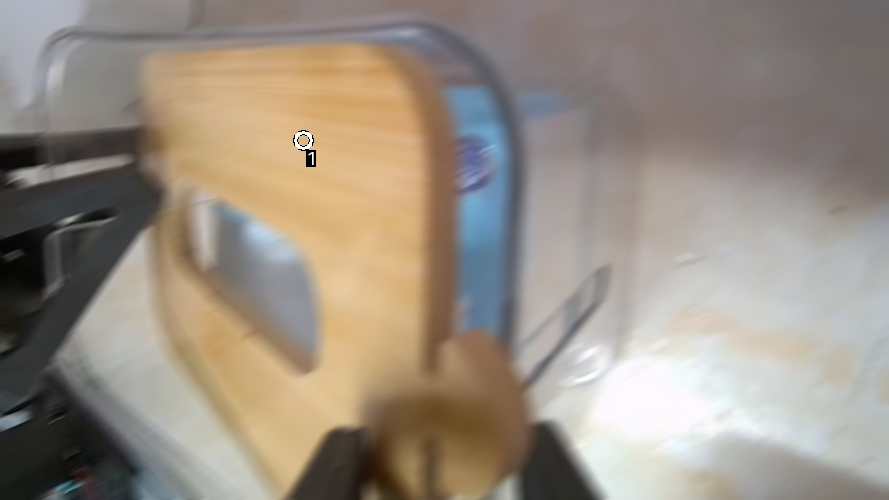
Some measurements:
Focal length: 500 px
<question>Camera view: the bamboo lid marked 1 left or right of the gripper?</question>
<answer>Pretty sure it's left.</answer>
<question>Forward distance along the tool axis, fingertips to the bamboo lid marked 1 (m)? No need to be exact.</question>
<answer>0.03 m along the approach axis.</answer>
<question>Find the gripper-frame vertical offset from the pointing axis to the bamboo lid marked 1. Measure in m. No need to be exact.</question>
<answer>Move 0.05 m up.</answer>
